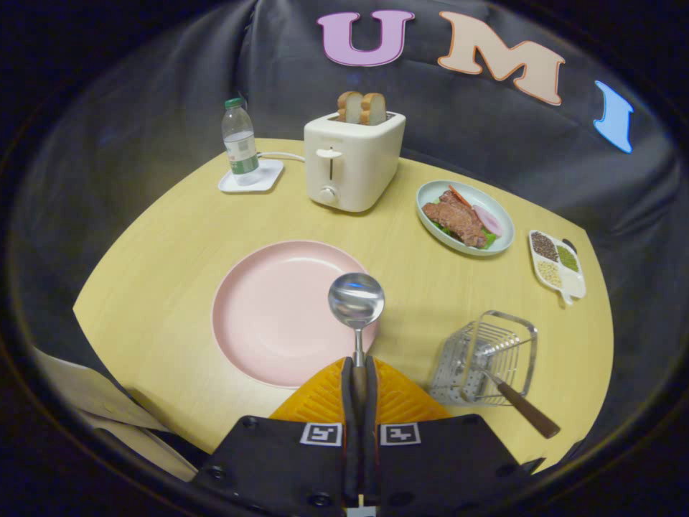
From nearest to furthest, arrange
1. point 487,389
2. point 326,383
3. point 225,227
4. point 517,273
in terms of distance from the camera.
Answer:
point 326,383 < point 487,389 < point 517,273 < point 225,227

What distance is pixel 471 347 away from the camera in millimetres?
174

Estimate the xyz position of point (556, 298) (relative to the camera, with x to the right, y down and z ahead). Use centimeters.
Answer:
(39.0, 8.0, 29.6)

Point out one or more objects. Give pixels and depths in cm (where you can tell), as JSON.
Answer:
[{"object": "empty pink plate", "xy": [271, 317], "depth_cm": 28.5}, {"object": "table", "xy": [186, 237], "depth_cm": 38.4}, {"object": "spoon", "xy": [357, 305], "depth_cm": 15.7}, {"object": "fork", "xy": [509, 396]}, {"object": "wire cutlery holder", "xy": [484, 359]}]

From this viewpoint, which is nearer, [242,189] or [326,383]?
[326,383]

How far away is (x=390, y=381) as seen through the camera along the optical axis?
104 millimetres

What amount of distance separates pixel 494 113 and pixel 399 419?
0.731 meters

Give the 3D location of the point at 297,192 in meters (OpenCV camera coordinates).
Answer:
(-0.097, -0.153, 0.457)

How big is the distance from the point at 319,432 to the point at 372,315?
10.3 cm

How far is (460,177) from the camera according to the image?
53.6 centimetres

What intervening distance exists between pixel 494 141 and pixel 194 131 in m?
1.039

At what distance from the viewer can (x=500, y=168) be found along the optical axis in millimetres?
540

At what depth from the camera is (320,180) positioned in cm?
37.3

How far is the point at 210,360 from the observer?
0.249m

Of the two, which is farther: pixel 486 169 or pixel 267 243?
pixel 486 169

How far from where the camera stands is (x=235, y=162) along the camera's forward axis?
41.7 cm

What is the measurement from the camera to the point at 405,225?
40.2cm

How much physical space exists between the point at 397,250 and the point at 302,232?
0.160 meters
